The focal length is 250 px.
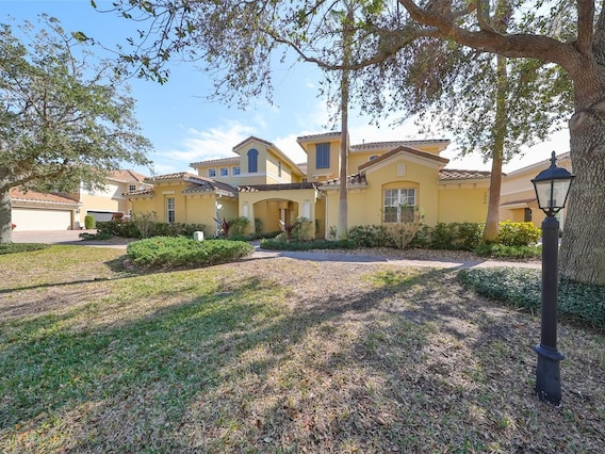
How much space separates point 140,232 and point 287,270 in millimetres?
13706

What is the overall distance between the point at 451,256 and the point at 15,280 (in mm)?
14507

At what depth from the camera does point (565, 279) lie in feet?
17.7

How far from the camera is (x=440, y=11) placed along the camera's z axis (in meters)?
5.09

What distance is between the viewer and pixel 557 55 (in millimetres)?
5289

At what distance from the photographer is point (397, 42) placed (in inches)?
223

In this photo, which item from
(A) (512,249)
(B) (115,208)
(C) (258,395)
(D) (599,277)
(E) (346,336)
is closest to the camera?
(C) (258,395)

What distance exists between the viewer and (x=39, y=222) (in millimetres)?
24322

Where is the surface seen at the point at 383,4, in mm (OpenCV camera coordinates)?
(1848, -5069, 5706)

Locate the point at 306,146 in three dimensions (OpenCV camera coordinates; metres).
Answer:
(0.27, -6.85, 21.22)

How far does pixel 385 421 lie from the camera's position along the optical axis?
88.0 inches

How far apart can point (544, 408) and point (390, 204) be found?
11366 millimetres

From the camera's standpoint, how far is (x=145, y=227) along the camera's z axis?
16.0 meters

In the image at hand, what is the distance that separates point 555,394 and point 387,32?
6823 millimetres

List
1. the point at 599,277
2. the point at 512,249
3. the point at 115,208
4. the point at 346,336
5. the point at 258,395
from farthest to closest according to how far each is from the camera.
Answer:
1. the point at 115,208
2. the point at 512,249
3. the point at 599,277
4. the point at 346,336
5. the point at 258,395

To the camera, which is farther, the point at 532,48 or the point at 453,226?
the point at 453,226

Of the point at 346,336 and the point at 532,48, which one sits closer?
the point at 346,336

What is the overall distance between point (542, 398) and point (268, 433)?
2.73 meters

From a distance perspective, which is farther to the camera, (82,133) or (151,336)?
(82,133)

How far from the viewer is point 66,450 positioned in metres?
1.94

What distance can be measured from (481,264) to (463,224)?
11.0 feet

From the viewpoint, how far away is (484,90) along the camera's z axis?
8221mm

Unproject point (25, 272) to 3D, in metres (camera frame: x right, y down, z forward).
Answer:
(-8.67, 1.42, 7.61)
